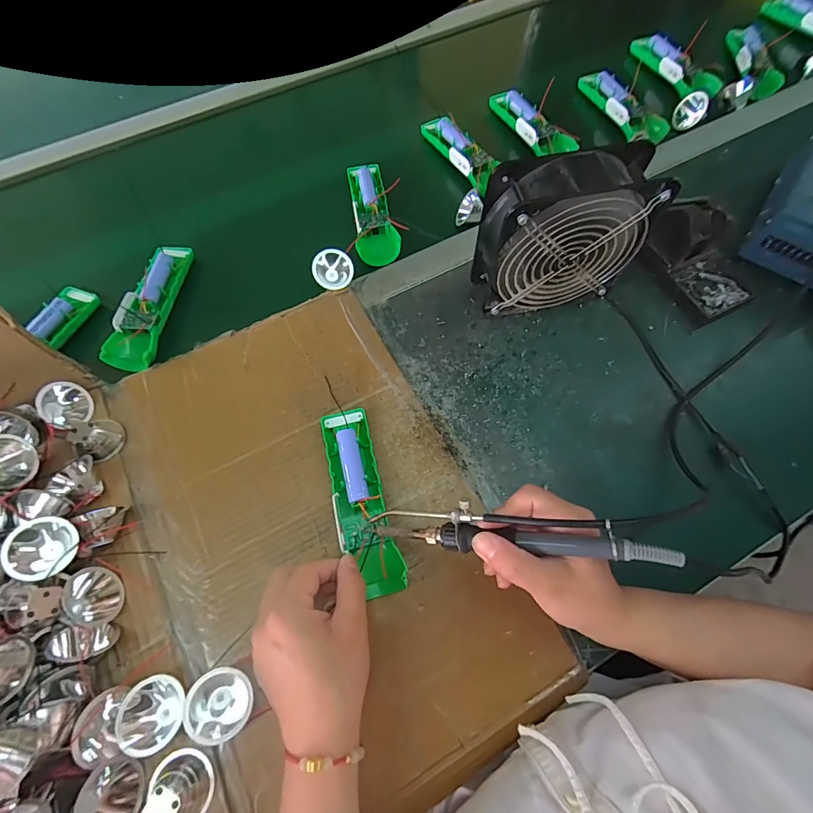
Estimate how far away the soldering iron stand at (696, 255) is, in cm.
41.7
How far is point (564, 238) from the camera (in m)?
0.360
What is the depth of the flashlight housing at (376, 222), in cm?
48.3
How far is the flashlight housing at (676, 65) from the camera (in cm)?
51.1
